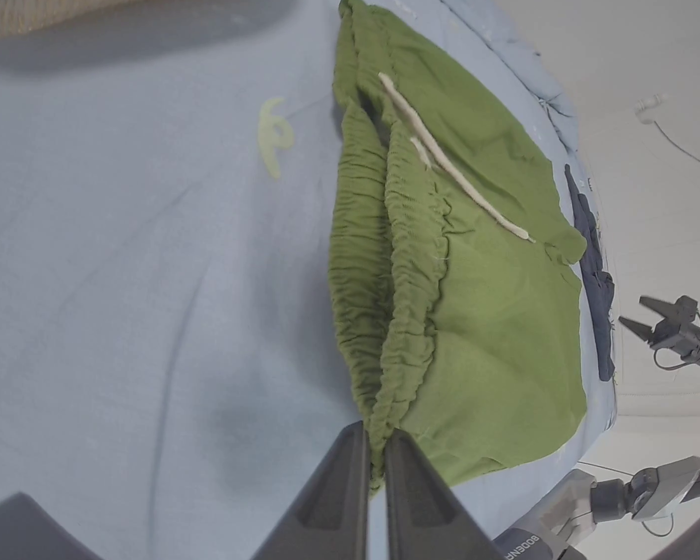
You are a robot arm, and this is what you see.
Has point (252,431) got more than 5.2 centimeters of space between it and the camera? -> yes
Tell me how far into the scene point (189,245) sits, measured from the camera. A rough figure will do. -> 10 centimeters
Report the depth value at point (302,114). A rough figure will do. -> 14 centimeters
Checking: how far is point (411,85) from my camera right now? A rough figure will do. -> 15 centimeters
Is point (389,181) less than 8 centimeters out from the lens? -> no
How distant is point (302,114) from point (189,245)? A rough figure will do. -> 10 centimeters
